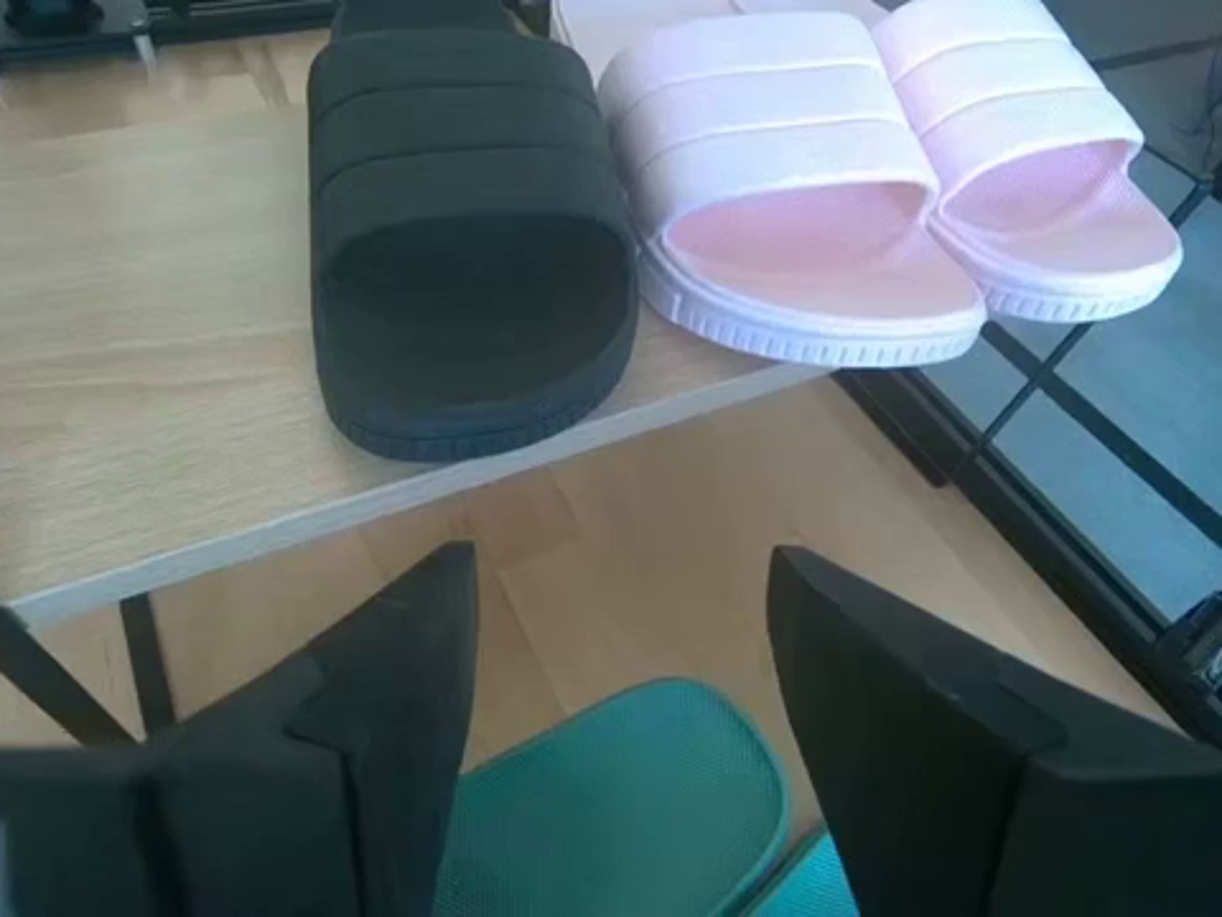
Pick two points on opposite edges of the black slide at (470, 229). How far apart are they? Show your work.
Real size ≈ 8.6 cm
Edges: (312, 233), (630, 225)
Size in pixels = √((630 - 312)² + (233 - 225)²) = 318 px
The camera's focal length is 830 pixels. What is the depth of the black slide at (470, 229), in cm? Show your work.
Depth = focal length × real size / size in pixels = 830 × 8.6 / 318 = 22.4 cm
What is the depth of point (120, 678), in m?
0.32
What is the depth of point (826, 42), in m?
0.27
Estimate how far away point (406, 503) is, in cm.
22.6
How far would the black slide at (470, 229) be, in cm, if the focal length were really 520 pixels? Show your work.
Depth = focal length × real size / size in pixels = 520 × 8.6 / 318 = 14.1 cm
